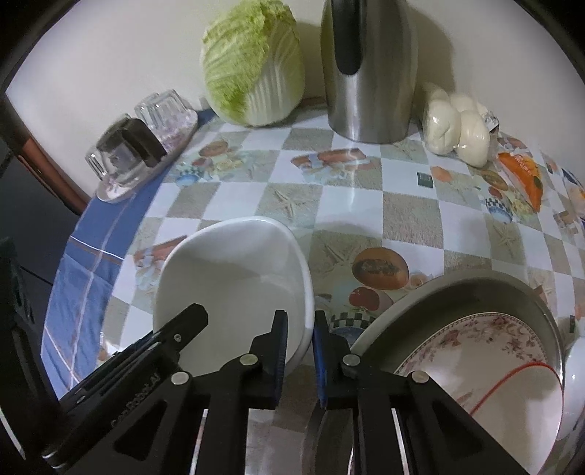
Is pixel (240, 276) or is pixel (153, 121) the farther one from the camera?

Pixel (153, 121).

From the camera, how far is pixel (300, 112)?

322 mm.

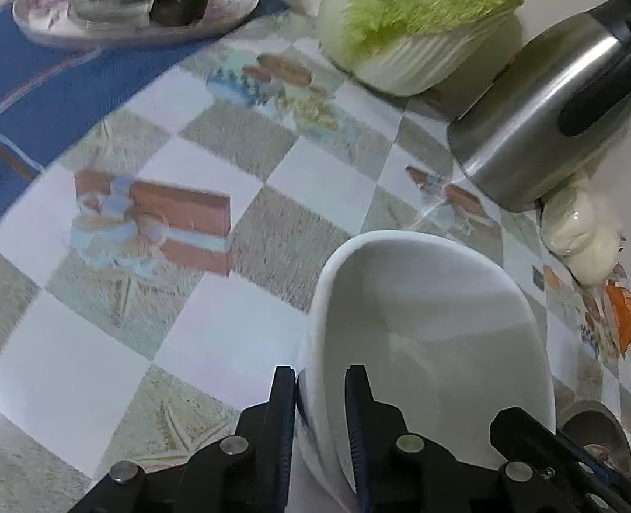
Is pixel (345, 4) or is pixel (60, 302) the farther one from the camera?

Pixel (345, 4).

From the camera, how far is pixel (316, 146)?

250 mm.

